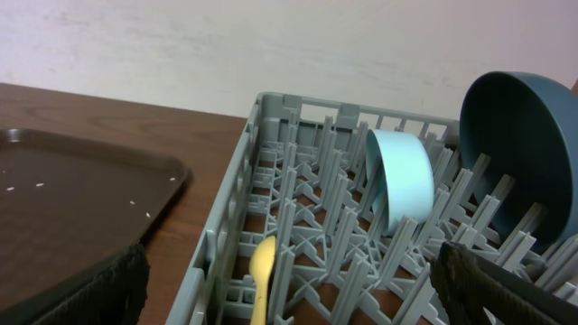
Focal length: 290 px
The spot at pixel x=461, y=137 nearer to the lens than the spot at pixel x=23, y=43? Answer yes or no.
yes
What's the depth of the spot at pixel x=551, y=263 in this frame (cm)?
28.3 cm
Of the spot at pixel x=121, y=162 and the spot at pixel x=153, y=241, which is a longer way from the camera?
the spot at pixel x=121, y=162
